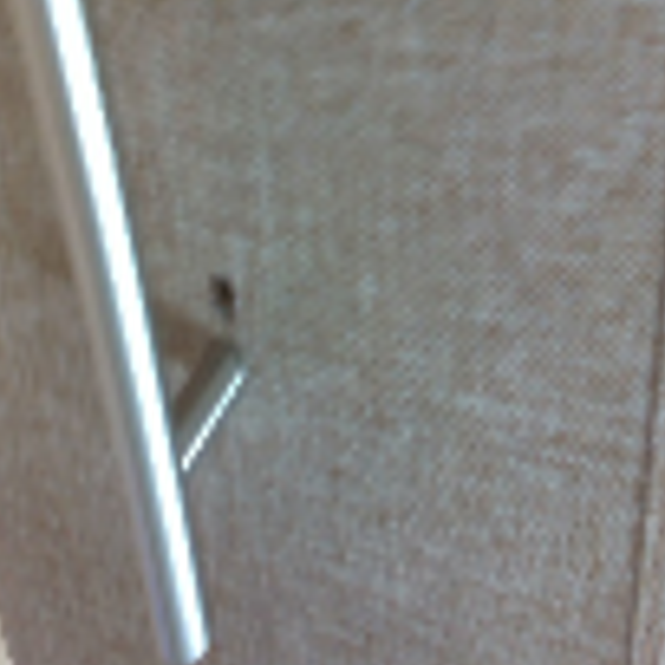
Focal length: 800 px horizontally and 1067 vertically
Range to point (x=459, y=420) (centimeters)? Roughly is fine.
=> 16 cm
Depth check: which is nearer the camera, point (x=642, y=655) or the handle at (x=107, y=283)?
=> the handle at (x=107, y=283)
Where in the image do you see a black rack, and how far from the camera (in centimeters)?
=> I can't find the black rack in this picture.
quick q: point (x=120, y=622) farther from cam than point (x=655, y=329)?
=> yes
